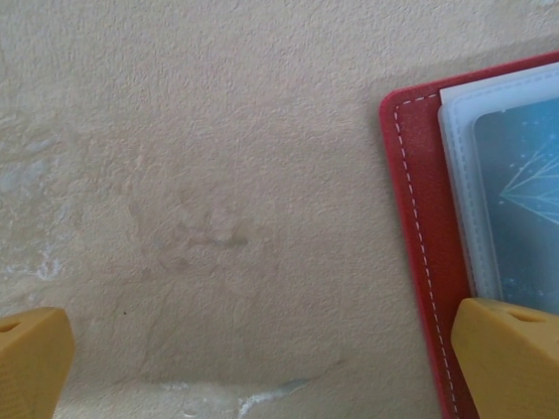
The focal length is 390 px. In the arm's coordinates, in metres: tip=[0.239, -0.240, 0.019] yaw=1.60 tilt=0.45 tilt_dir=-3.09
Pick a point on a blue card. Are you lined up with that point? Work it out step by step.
Blue card: at (527, 191)
Spot straight below the gripper: (258, 311)
Offset right in the image ≈ 0.059 m
Offset up in the image ≈ 0.032 m
Image right, in the arm's axes = (cos(yaw), sin(yaw)) = (cos(1.60), sin(1.60)) = (-0.029, 1.000)
Image up, in the arm's axes = (-sin(yaw), cos(yaw)) = (-1.000, -0.029)
Move = offset right × image right + offset up × image up = 0.059 × (-0.029, 1.000) + 0.032 × (-1.000, -0.029) = (-0.034, 0.058) m
Target = tip + move = (0.239, -0.240) + (-0.034, 0.058) = (0.205, -0.182) m
Distance to move = √((-0.034)² + 0.058²) = 0.067 m
Lined up (within 0.02 m)? 0.067 ≥ 0.02, so no
